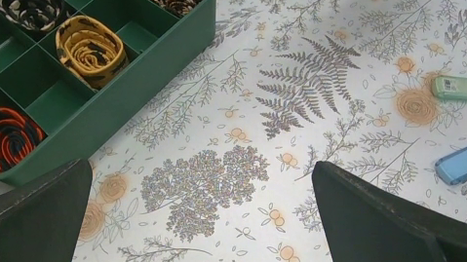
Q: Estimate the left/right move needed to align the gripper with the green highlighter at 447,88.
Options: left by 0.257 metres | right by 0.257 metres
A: right by 0.257 metres
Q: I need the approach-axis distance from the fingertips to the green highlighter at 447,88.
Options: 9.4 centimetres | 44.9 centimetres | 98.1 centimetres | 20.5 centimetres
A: 20.5 centimetres
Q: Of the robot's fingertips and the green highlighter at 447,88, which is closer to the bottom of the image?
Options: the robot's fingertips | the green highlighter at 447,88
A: the robot's fingertips
